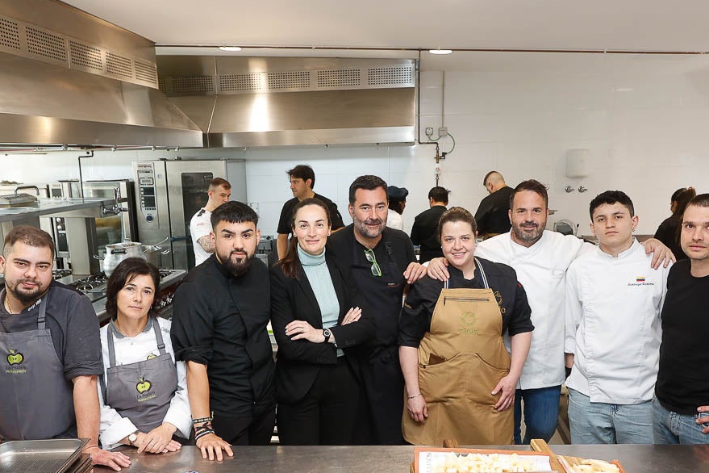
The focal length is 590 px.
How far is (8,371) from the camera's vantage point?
2.07 meters

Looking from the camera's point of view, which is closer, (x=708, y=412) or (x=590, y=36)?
(x=708, y=412)

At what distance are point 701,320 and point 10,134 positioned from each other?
9.30 feet

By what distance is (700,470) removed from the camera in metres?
1.85

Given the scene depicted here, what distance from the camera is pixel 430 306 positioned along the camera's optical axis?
101 inches

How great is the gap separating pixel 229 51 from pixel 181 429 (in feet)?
12.4

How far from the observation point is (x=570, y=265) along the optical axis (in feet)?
8.82

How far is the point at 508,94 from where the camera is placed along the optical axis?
666cm

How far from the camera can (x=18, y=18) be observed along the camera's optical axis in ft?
10.1

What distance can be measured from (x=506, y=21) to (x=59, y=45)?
280 cm

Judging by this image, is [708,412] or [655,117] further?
[655,117]

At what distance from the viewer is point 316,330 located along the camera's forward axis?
2.52 meters

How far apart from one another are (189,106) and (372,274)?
146 inches

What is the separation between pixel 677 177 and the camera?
266 inches

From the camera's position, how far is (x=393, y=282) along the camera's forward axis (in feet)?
9.18

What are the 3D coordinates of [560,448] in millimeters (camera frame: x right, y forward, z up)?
(722, 2022, -744)

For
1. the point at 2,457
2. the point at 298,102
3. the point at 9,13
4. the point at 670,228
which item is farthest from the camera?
the point at 298,102

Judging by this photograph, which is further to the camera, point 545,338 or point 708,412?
point 545,338

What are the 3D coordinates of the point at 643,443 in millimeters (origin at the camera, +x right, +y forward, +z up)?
(1182, 2378, -852)

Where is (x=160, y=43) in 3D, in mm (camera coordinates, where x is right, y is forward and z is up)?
(-1461, 4556, 1430)

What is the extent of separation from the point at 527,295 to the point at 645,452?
913mm

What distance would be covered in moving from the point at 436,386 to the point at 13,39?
2714 mm

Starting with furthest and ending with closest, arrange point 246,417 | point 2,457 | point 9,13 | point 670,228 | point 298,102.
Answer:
point 298,102, point 670,228, point 9,13, point 246,417, point 2,457
